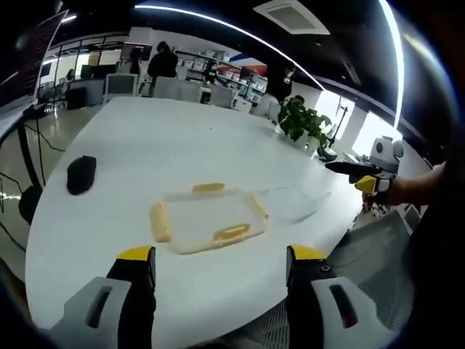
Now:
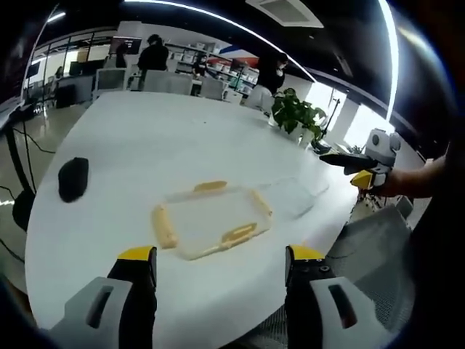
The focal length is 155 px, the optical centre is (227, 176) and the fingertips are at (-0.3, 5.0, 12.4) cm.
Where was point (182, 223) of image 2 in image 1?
[179, 221]
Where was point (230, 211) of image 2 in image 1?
[226, 213]
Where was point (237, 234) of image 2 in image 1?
[229, 233]
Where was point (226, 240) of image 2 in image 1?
[218, 238]
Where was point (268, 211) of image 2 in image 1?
[264, 214]
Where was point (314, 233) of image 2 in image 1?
[314, 238]
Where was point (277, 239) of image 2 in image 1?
[272, 242]
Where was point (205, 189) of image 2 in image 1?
[204, 190]
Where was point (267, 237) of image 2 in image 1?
[262, 239]
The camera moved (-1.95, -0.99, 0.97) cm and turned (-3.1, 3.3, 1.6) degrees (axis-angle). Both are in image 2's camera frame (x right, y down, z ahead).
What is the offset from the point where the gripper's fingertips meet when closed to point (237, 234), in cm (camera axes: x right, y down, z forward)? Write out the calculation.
In image 1: (229, 233)
Lens distortion: too large to triangulate
Depth ≈ 19.7 cm
Right of the camera ≈ 1.4 cm
Down from the camera ≈ 7.8 cm
Offset = (right, down, depth) − fingertips = (1.4, 7.8, 19.7) − (-0.3, 5.0, 12.4) = (1.7, 2.8, 7.3) cm
Between the fingers? no
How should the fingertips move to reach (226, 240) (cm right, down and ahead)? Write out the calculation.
In image 1: (218, 238)
Lens distortion: small
Corrected for the turn = (218, 238) rotated by (3.1, -3.3, -1.6) degrees = (211, 229)
Disparity in x = 211 − 226 = -15 px
Pixels from centre = 211 − 227 = -16 px
Depth = (focal length × move right − pixels from centre × move ahead) ÷ disparity = (155 × (-1.95) − (-16) × 0.97) ÷ (-15) = (-302.25 − (-15.52)) ÷ (-15) = -286.73 ÷ (-15) = 19.1 cm
Right of the camera ≈ -0.2 cm
Down from the camera ≈ 8.4 cm
Offset = (right, down, depth) − fingertips = (-0.2, 8.4, 19.1) − (-0.3, 5.0, 12.4) = (0.1, 3.4, 6.7) cm
Between the fingers? no
